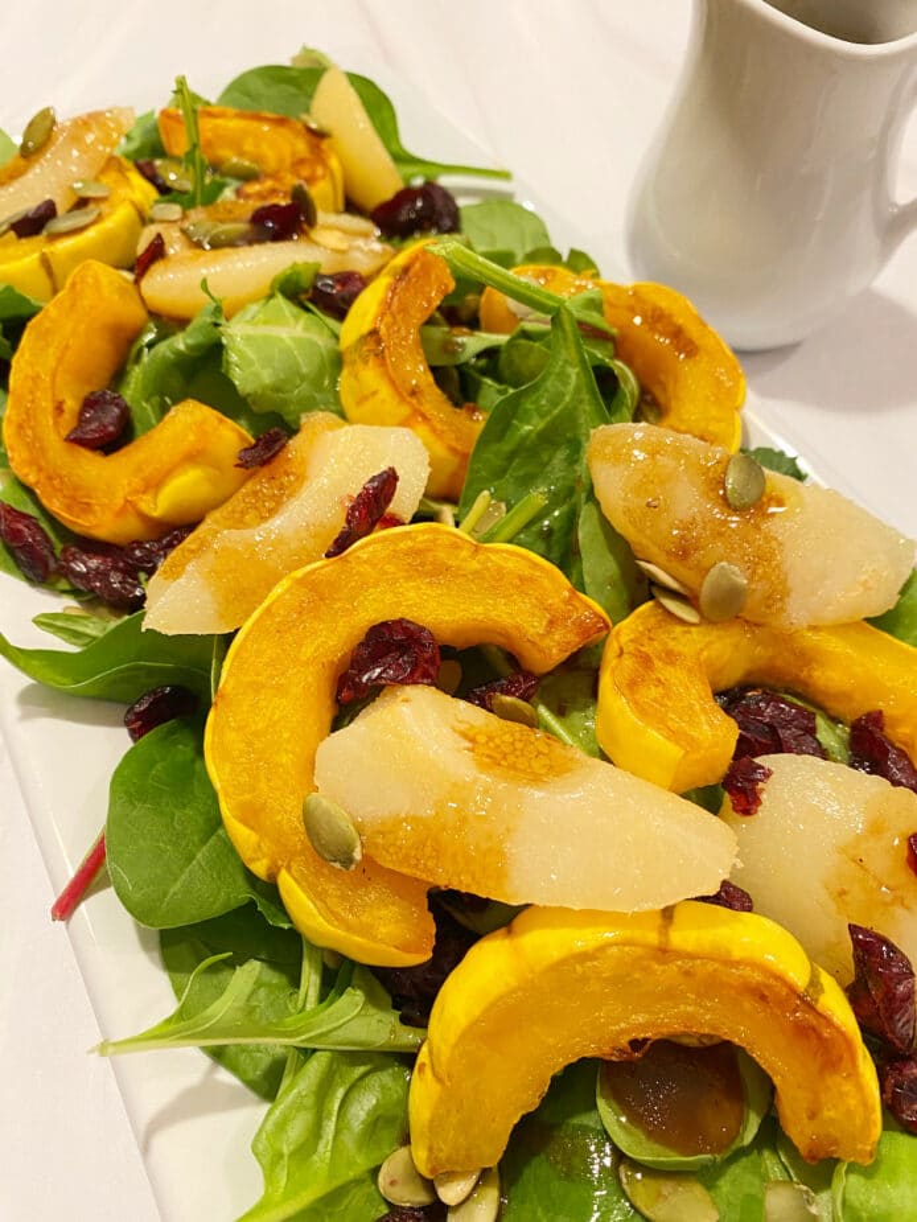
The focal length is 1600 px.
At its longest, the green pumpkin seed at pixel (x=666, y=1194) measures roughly 1.6 cm.
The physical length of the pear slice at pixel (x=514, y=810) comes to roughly 6.3 cm.
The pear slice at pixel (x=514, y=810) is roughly 2.6 cm across.
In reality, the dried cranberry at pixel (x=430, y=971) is 1.1 cm wide.
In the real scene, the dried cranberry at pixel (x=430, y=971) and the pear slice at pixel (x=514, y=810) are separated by 3.4 cm, point to point.
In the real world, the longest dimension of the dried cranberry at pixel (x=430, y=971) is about 1.8 cm.
